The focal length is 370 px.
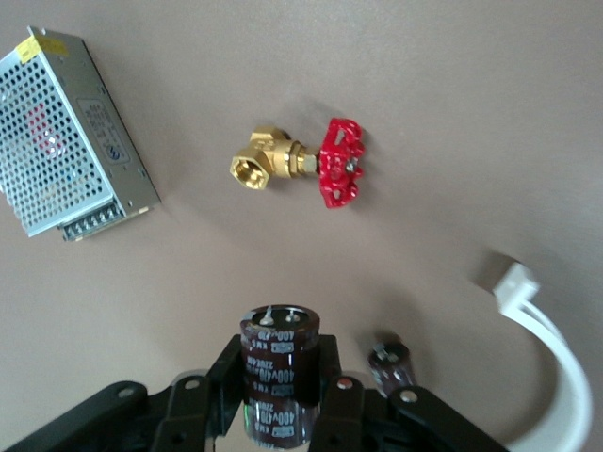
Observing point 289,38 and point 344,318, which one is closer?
point 289,38

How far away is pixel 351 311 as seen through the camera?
0.27 m

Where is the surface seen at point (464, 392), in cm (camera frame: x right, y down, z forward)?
(11.6, 11.7, 26.1)

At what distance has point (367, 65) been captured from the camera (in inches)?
8.39

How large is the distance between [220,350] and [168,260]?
8.9 cm

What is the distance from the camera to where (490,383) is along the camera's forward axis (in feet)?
0.83

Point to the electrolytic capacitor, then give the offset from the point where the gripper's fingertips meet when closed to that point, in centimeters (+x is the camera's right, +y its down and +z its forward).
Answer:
(278, 363), offset (0.1, -1.7, -4.0)

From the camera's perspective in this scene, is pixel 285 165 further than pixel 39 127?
No

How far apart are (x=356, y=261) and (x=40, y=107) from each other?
0.774 ft

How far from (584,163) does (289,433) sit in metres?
0.20

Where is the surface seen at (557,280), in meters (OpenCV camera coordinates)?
(0.154, 0.031, 0.221)

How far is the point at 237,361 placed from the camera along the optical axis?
13.9 cm

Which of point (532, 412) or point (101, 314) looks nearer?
point (532, 412)

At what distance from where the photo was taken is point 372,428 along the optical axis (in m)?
0.11

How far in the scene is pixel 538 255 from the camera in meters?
0.22

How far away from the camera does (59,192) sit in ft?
0.86

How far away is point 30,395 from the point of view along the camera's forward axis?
41.2 cm

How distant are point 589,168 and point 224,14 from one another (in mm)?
231
